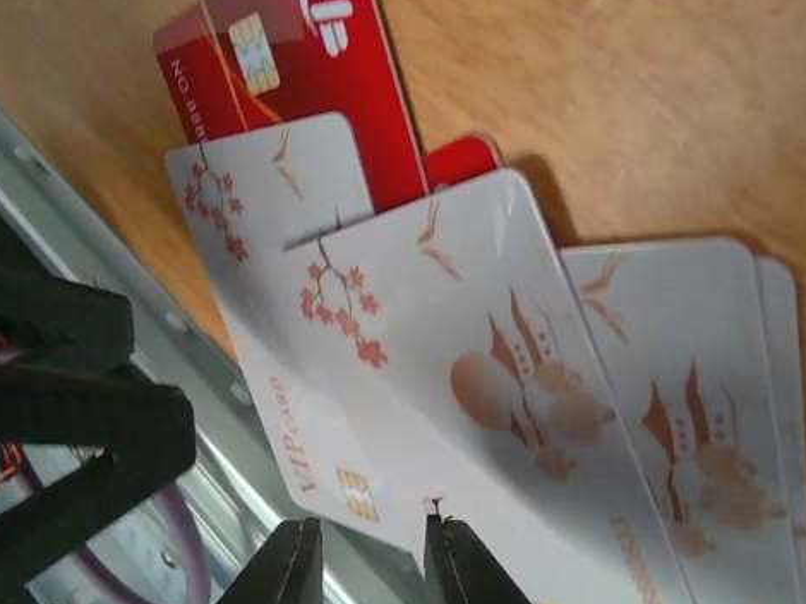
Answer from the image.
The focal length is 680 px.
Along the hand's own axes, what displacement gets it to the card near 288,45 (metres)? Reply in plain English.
Travel 0.013 meters left, 0.065 meters up and 0.035 meters forward.
